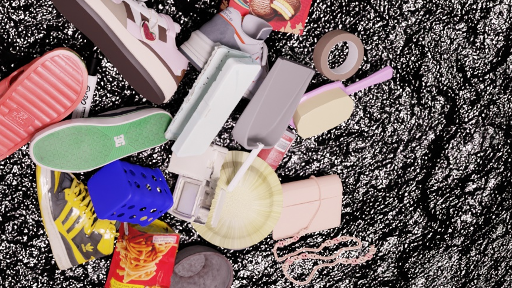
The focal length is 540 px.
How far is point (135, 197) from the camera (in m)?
0.887
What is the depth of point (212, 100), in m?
0.820
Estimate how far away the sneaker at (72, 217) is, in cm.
93.4
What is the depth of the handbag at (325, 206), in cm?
106.9
